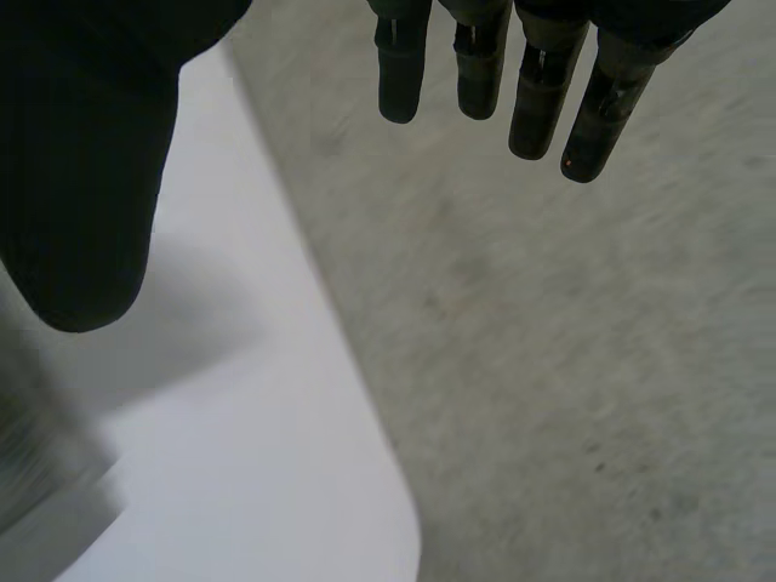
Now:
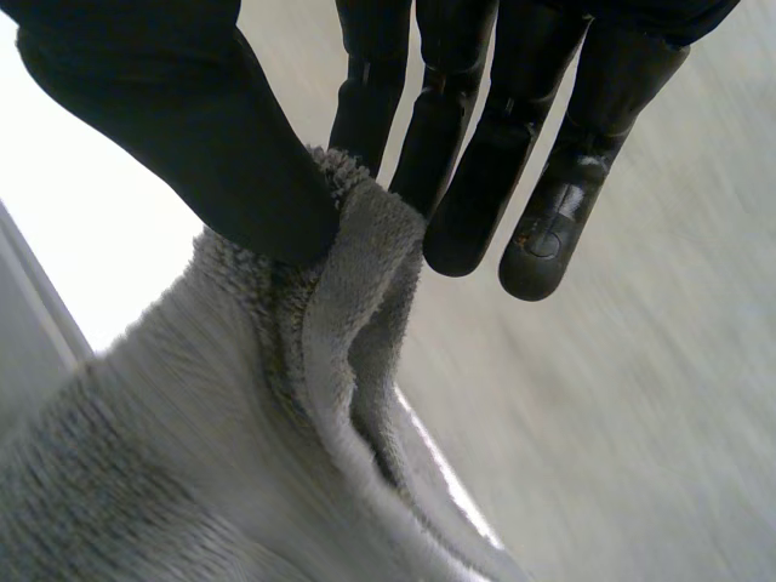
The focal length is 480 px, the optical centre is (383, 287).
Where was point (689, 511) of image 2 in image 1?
[599, 387]
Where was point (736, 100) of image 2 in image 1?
out of view
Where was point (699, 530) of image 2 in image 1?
[602, 406]
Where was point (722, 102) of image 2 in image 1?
out of view
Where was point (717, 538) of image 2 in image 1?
[616, 416]
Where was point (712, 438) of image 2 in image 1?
[645, 320]
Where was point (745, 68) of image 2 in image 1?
out of view
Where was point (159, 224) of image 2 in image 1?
out of view
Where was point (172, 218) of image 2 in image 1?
out of view
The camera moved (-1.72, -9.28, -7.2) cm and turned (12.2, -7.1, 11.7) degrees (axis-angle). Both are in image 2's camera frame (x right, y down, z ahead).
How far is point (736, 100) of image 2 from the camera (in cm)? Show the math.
Match in image 1: out of view, so can't triangulate
Depth by eye ≈ 50.0 cm
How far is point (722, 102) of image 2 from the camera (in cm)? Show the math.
Match in image 1: out of view, so can't triangulate
Depth by eye ≈ 50.5 cm
